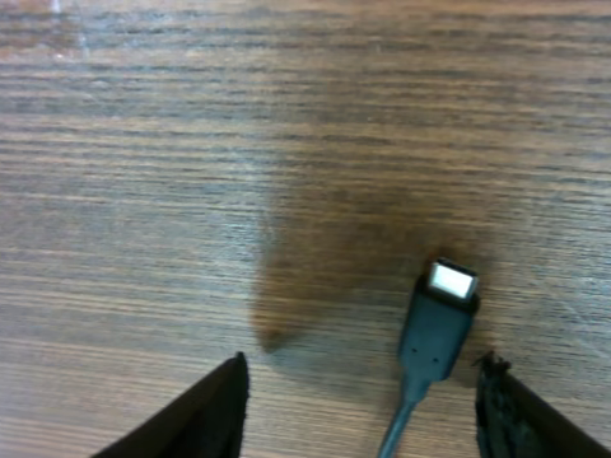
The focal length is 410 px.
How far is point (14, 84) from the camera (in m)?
0.069
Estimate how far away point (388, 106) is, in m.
0.063
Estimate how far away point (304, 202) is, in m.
0.075
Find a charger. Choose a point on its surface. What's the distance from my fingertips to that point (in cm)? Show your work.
Where the fingertips would meet: at (363, 379), depth ≈ 9.5 cm
Charger: at (446, 303), depth ≈ 8.0 cm
Forward = object depth - fingertip depth = 8.0 - 9.5 = -1.5 cm
Right of the fingertips ≈ 1.6 cm
Down from the fingertips ≈ -2.0 cm
Straight-line distance = √(forward² + right² + down²) = √((-1.5)² + 1.6² + (-2.0)²) = 3.0 cm
